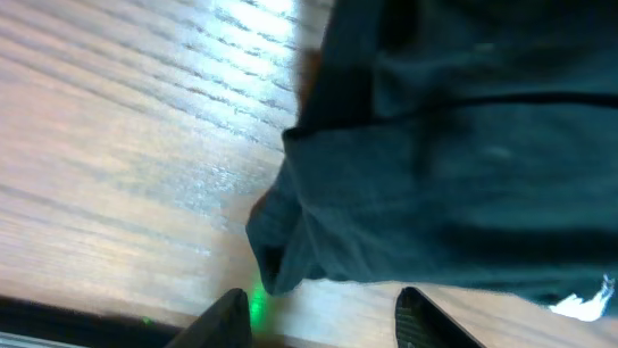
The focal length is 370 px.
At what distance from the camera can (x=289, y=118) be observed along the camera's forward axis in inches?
4.59

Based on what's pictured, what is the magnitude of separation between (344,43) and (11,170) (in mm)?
143

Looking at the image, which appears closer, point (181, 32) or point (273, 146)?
point (181, 32)

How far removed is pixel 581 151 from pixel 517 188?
0.064 ft

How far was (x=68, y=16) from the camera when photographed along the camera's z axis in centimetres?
10.0

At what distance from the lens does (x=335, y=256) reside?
128 mm

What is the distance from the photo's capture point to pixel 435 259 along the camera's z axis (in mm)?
123

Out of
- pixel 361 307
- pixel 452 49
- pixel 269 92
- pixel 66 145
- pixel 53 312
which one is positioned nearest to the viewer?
pixel 452 49

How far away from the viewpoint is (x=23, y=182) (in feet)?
0.511

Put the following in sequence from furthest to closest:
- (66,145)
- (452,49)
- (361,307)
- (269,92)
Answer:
(361,307) → (66,145) → (269,92) → (452,49)

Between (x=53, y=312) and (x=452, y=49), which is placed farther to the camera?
(x=53, y=312)

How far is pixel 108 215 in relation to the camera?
0.167m

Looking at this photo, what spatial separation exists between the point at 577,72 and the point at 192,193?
0.133 m

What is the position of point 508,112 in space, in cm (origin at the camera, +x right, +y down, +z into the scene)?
(5.4, -1.7, 9.7)

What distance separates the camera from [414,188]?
11.1 centimetres

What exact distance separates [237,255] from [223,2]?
0.121 m

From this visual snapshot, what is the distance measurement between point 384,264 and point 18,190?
6.11 inches

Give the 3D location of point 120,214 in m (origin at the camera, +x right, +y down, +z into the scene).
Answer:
(-0.083, 0.018, 0.165)

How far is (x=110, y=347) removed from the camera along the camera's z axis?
25.6cm

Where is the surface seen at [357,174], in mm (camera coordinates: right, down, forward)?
(14, 0, 110)

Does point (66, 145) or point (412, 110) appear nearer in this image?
point (412, 110)

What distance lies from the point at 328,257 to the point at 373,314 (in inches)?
4.17

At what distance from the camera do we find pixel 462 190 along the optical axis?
11.1 centimetres
